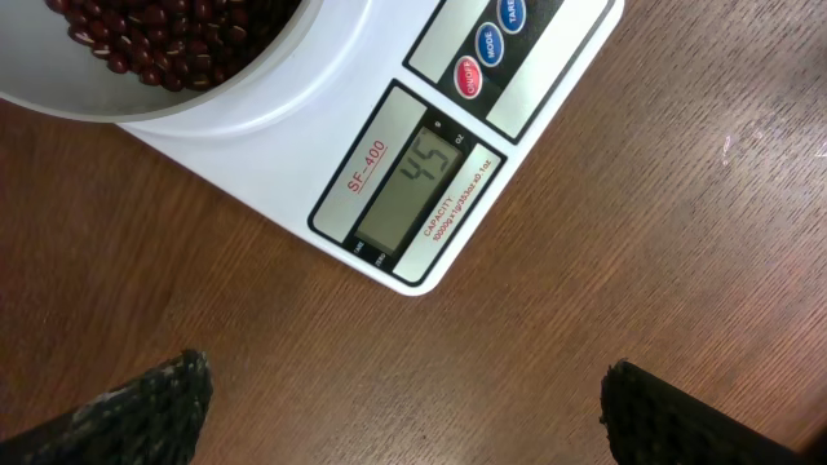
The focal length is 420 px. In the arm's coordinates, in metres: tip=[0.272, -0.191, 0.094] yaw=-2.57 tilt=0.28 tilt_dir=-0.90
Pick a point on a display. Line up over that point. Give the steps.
Display: pixel (432, 155)
Where the gripper would land: (418, 275)
Offset right in the picture ≈ 0.006 m
Offset up in the picture ≈ 0.051 m
Picture right, in the arm's axes = (cos(yaw), sin(yaw)) = (cos(-2.57), sin(-2.57)) = (-0.841, -0.541)
Picture up, in the arm's axes = (-sin(yaw), cos(yaw)) = (0.541, -0.841)
Move = offset right * picture right + offset up * picture up = 0.006 * (-0.841, -0.541) + 0.051 * (0.541, -0.841) = (0.023, -0.046) m
Target = tip + move = (0.272, -0.191) + (0.023, -0.046) = (0.295, -0.237) m
Length of the move = sqrt(0.023^2 + (-0.046)^2) = 0.051 m
Lined up to begin with (within 0.02 m)? 0.051 >= 0.02, so no
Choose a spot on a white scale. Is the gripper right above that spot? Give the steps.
White scale: pixel (371, 142)
Where the gripper would land: (418, 275)
Offset right in the picture ≈ -0.019 m
Offset up in the picture ≈ 0.056 m
Picture right, in the arm's axes = (cos(yaw), sin(yaw)) = (cos(-2.57), sin(-2.57)) = (-0.841, -0.541)
Picture up, in the arm's axes = (-sin(yaw), cos(yaw)) = (0.541, -0.841)
Move = offset right * picture right + offset up * picture up = -0.019 * (-0.841, -0.541) + 0.056 * (0.541, -0.841) = (0.046, -0.037) m
Target = tip + move = (0.272, -0.191) + (0.046, -0.037) = (0.318, -0.228) m
Length of the move = sqrt(0.046^2 + (-0.037)^2) = 0.059 m
Lined up (within 0.02 m)? 0.059 >= 0.02, so no
